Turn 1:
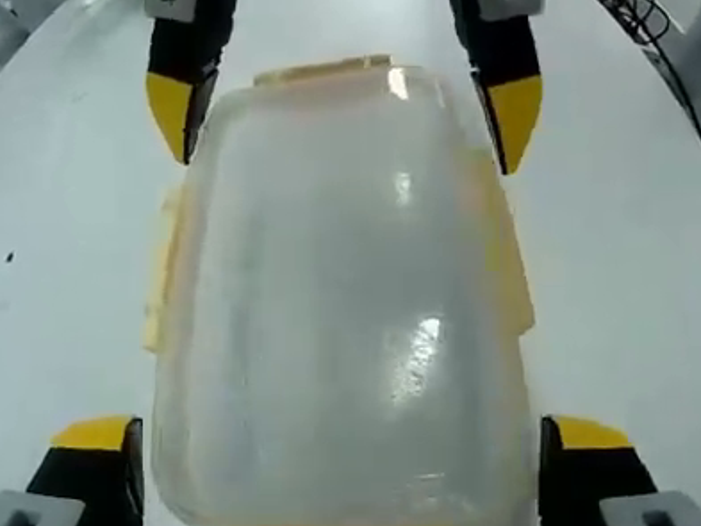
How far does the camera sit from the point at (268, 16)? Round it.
Approximately 32 cm.
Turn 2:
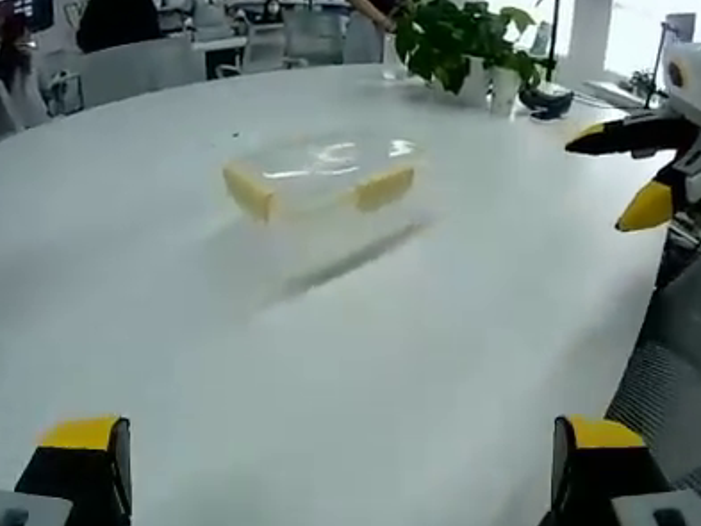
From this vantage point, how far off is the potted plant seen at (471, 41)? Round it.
Approximately 72 cm.
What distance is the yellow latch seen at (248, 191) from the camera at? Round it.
Approximately 26 cm.
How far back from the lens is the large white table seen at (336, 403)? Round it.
Approximately 20 cm.
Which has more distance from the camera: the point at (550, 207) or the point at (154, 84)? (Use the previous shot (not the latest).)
The point at (550, 207).
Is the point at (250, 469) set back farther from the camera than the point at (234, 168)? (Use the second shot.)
No.
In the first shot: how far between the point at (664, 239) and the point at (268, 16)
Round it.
Approximately 39 cm.
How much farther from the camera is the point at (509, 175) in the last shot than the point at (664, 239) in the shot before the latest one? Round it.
31 cm.
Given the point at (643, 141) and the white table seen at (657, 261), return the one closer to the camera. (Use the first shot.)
The white table seen at (657, 261).
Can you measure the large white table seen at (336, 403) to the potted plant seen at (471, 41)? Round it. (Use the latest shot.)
Approximately 82 cm.
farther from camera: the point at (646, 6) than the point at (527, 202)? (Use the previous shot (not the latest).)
Yes.
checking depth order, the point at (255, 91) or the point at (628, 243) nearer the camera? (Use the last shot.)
The point at (628, 243).
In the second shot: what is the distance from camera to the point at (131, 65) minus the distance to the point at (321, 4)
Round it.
Approximately -233 cm.
